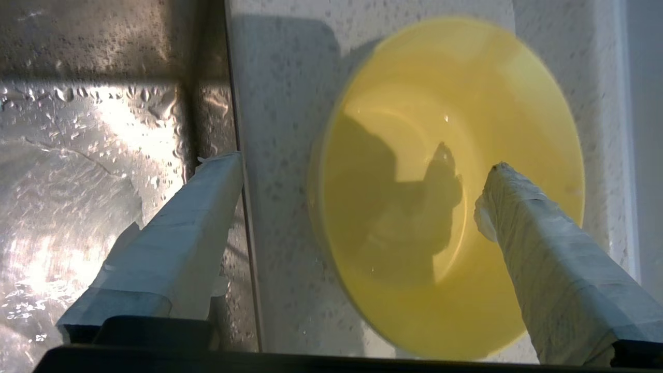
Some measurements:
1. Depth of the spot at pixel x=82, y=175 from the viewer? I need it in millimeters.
311 mm
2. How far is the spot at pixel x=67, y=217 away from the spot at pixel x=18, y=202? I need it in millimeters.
38 mm
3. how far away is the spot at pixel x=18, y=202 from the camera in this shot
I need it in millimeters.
295 mm
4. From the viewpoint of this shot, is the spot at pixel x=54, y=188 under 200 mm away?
no
